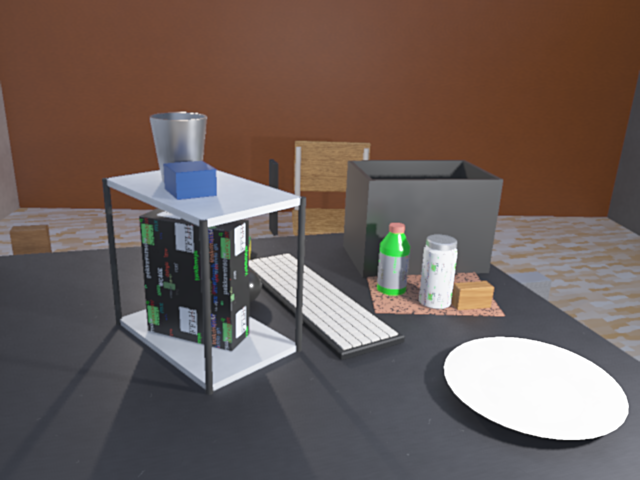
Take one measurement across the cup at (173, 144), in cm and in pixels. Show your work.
Real size ≈ 7.6 cm
Edge pixels: (156, 148), (204, 139)
Size in pixels = √((204 − 156)² + (148 − 139)²) = 49 px
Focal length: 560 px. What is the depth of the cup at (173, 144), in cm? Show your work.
Distance from the camera = focal length × real size / size in pixels = 560 × 7.6 / 49 = 86.9 cm
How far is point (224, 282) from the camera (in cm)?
87.8
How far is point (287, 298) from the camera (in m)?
1.095
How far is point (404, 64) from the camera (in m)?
4.373
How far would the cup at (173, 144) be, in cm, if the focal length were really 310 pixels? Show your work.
Distance from the camera = focal length × real size / size in pixels = 310 × 7.6 / 49 = 48.1 cm
